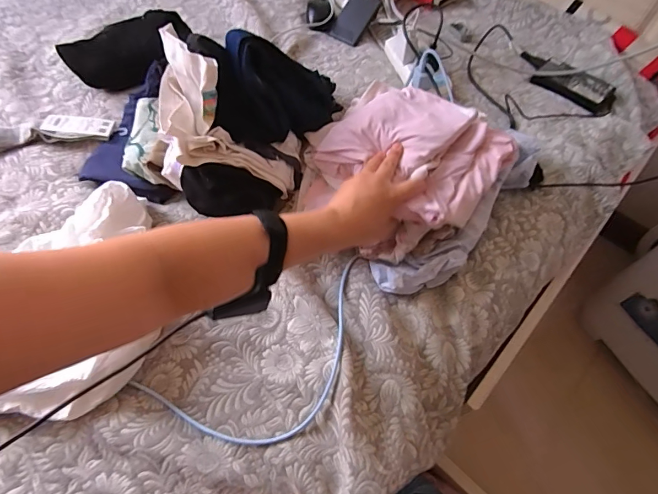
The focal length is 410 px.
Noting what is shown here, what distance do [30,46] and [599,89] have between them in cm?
116.8

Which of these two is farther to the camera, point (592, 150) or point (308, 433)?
point (592, 150)

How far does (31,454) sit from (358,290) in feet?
1.367

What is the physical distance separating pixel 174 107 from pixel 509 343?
577 millimetres

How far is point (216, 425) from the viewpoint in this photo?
470mm

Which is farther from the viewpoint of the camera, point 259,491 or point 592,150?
point 592,150

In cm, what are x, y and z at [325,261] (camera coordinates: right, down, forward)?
(-0.5, 2.0, 58.7)

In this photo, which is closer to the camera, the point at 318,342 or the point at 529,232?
the point at 318,342

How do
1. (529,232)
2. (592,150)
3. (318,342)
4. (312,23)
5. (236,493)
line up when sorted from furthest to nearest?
(312,23)
(592,150)
(529,232)
(318,342)
(236,493)

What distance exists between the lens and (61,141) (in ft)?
2.236

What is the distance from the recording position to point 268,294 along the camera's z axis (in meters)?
0.438

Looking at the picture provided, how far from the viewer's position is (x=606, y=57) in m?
0.859

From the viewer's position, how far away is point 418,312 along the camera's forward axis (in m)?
0.537

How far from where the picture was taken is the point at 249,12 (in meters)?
0.891

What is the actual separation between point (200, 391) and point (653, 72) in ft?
3.554

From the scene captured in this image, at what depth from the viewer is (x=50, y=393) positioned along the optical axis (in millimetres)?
448

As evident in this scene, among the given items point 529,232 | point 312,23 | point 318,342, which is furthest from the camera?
point 312,23

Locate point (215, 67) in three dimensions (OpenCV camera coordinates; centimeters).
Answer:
(-13.2, -20.8, 47.2)

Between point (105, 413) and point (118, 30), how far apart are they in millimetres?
695

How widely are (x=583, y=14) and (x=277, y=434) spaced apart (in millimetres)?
1044

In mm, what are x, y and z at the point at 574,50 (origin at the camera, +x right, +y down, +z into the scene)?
(536, -429, 887)

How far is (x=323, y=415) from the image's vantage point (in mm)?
479

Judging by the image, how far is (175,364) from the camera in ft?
1.657
